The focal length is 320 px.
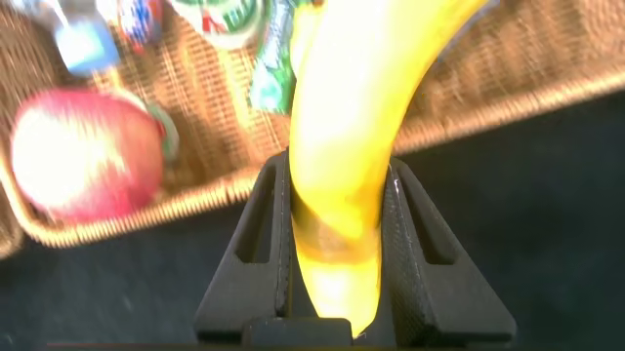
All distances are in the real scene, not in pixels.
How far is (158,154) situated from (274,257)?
0.136 meters

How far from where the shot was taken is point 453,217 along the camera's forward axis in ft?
0.799

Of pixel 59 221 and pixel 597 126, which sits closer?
pixel 59 221

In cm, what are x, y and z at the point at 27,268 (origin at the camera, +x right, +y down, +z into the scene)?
(-24.7, 7.8, 27.4)

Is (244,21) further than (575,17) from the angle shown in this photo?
No

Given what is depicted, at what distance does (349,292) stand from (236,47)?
18.9 cm

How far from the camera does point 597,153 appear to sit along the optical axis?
0.231 metres

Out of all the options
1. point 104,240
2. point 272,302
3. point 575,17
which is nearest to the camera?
point 272,302

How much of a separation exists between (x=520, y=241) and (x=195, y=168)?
258 mm

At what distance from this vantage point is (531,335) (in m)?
0.252

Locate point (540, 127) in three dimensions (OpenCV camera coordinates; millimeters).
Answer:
(170, -38, 232)

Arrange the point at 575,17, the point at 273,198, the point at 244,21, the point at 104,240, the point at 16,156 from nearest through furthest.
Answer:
the point at 273,198, the point at 16,156, the point at 244,21, the point at 575,17, the point at 104,240

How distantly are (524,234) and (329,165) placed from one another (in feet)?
0.707

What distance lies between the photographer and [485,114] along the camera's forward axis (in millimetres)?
172

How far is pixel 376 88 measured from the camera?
0.304ft

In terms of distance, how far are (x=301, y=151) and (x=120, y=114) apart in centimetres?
11.8

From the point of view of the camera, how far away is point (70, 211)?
0.161 m

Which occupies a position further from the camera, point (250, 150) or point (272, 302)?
point (250, 150)

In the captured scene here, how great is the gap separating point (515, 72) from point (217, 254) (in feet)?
0.879

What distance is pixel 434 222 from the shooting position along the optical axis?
9.2cm

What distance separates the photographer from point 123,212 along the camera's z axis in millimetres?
175

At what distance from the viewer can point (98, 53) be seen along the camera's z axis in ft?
0.671

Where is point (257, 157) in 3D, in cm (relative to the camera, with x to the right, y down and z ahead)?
(-4.1, -1.7, 24.5)
